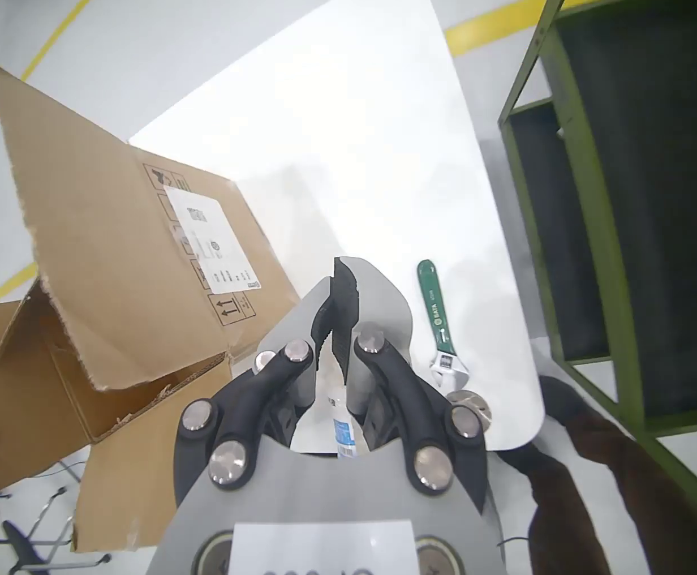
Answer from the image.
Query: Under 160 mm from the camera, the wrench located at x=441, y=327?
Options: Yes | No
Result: No
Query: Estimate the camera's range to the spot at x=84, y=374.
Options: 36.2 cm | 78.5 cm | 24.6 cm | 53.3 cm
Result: 36.2 cm
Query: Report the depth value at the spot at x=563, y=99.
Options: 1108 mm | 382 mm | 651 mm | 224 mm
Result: 382 mm
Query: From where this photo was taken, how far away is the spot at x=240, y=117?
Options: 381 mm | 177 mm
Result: 381 mm
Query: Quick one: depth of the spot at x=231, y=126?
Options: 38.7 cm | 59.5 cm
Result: 38.7 cm
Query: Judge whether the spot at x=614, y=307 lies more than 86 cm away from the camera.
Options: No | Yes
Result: No
